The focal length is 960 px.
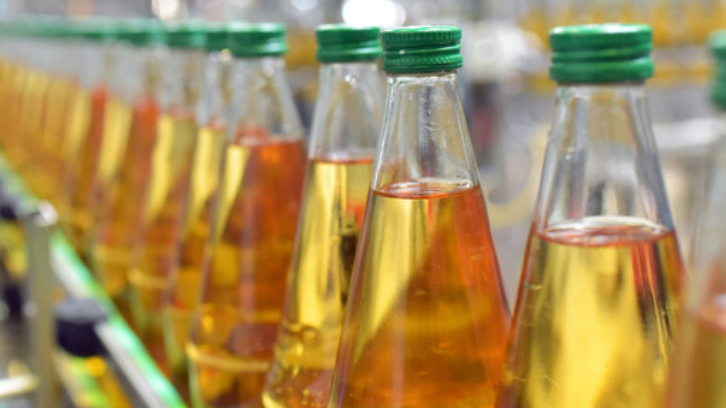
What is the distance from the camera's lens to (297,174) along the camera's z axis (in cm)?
64

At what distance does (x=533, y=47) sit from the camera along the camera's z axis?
4.97m

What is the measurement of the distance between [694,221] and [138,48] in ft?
2.63

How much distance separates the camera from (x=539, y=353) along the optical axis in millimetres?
396

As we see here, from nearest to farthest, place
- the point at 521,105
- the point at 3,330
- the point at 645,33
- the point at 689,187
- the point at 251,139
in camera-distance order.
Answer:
the point at 645,33, the point at 251,139, the point at 3,330, the point at 689,187, the point at 521,105

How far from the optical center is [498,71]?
3769 mm

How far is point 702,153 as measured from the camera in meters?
4.02

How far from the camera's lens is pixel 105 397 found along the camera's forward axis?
96cm

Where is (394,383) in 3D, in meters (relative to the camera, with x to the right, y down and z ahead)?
(0.01, 0.08, 0.44)

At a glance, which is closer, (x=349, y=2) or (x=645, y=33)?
(x=645, y=33)

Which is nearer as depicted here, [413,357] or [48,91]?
[413,357]

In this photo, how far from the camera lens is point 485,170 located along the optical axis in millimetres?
4040

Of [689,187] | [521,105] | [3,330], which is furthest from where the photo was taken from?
[521,105]

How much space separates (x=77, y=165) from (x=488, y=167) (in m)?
3.08

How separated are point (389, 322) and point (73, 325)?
1.40 feet

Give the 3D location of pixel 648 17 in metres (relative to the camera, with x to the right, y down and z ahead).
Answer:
(1.55, -1.02, 5.28)

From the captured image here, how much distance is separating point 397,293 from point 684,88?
5302mm

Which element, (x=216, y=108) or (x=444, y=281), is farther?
(x=216, y=108)

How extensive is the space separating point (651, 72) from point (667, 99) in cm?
635

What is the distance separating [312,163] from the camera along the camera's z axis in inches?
21.5

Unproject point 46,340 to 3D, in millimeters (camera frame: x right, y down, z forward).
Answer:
(-317, 137, 952)

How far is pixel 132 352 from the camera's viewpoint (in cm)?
77

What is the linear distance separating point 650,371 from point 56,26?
58.7 inches
